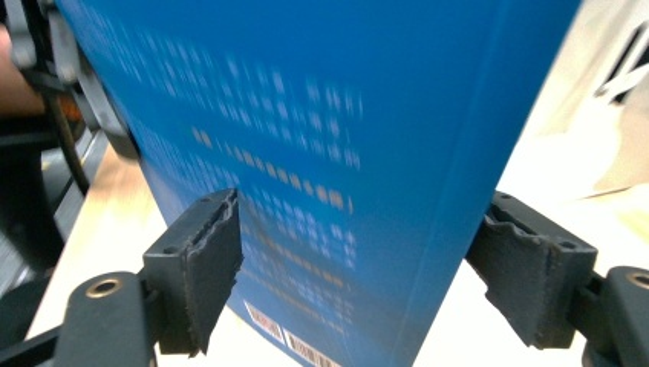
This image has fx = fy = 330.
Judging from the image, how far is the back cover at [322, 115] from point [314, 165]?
approximately 0.6 inches
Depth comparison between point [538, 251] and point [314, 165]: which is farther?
point [314, 165]
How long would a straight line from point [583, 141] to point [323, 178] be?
approximately 14.9 inches
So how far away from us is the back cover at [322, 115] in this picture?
approximately 3.0 inches
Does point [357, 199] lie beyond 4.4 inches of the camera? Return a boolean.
false
